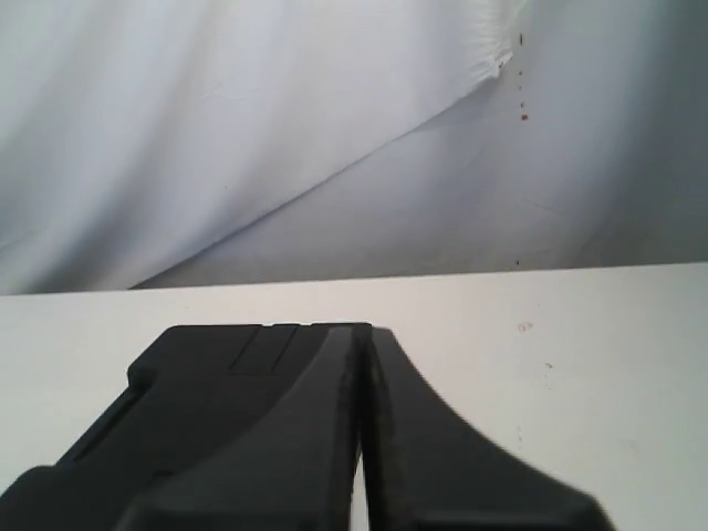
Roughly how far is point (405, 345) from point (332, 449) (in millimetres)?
515

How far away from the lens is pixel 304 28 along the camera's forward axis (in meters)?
0.913

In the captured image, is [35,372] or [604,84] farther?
[604,84]

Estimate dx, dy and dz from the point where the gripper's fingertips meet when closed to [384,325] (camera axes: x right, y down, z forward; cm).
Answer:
(3.4, 5.8, 49.7)

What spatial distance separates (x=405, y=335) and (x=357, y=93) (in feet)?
1.663

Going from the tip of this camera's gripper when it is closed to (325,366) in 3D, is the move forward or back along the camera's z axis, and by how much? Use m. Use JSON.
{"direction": "back", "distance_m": 0.024}

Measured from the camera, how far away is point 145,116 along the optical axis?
94.7cm

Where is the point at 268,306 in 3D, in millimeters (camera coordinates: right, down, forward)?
(-108, 80, 695)

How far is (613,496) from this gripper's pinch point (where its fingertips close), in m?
0.337

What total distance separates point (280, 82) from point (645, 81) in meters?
0.609

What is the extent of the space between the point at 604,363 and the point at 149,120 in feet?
2.642

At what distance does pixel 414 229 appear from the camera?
40.47 inches

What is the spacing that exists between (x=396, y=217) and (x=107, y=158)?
1.734 feet

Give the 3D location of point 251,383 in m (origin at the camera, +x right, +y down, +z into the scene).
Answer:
(-0.081, 0.111, 0.437)

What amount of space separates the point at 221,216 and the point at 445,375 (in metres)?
0.651

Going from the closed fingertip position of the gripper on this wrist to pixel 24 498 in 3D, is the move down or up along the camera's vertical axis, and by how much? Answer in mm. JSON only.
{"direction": "down", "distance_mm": 125}

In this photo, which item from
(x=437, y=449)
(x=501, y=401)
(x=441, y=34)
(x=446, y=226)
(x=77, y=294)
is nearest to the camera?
(x=437, y=449)

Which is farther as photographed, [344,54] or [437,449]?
[344,54]

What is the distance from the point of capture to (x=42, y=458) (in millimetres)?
475

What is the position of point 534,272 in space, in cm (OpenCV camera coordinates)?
(23.1, 3.6, 69.4)

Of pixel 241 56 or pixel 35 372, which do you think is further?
pixel 241 56

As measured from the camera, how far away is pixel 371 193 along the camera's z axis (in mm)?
1008

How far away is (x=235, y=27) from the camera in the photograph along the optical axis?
36.07 inches

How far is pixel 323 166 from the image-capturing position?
99.4 centimetres

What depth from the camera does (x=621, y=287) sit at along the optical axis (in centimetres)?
63.7

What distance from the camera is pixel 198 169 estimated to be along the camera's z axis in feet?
3.310

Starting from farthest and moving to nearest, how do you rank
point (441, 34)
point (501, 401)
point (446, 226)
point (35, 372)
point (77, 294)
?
point (446, 226) → point (441, 34) → point (77, 294) → point (35, 372) → point (501, 401)
